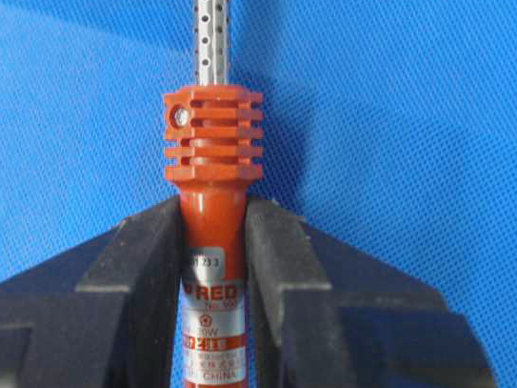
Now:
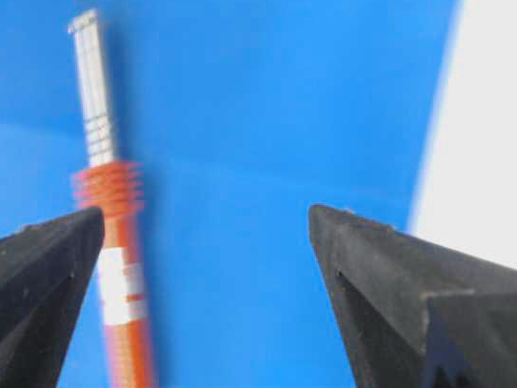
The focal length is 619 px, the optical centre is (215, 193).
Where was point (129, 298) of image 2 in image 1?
hidden
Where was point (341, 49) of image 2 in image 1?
out of view
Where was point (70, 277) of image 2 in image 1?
on the gripper
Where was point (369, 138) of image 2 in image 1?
out of view
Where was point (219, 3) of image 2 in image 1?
out of view
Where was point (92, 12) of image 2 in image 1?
out of view
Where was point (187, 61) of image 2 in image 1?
out of view
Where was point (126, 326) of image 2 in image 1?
hidden
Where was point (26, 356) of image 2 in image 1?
on the gripper
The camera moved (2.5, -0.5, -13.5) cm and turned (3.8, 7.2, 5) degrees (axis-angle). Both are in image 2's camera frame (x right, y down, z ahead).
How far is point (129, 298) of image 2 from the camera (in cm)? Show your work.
Match in image 1: hidden, so can't triangulate
Depth ≈ 29.7 cm
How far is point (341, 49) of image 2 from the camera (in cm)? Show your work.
Match in image 1: out of view, so can't triangulate
Depth ≈ 30.3 cm
